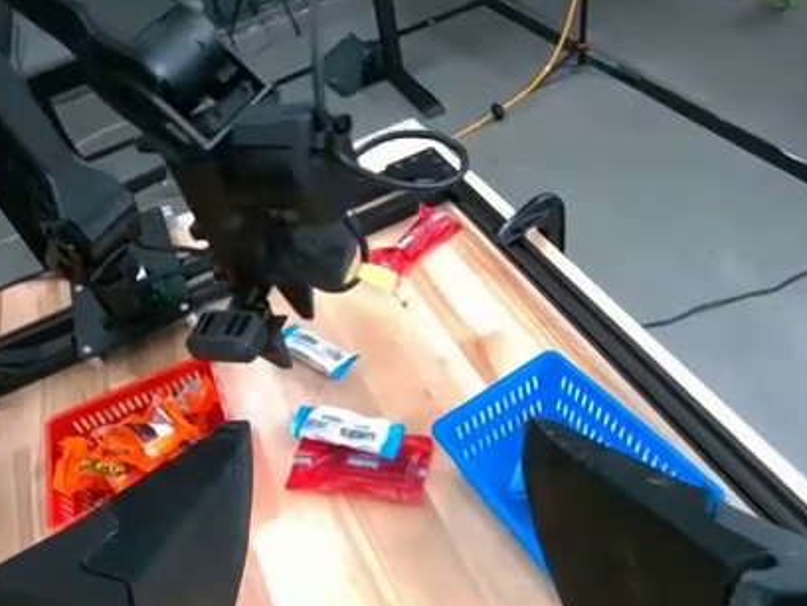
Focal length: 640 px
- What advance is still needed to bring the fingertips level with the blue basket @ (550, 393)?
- ~34.8 cm
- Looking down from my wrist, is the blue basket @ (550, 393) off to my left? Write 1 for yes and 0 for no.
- 0
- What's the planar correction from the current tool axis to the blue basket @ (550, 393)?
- 15.0 cm right, 15.6 cm down
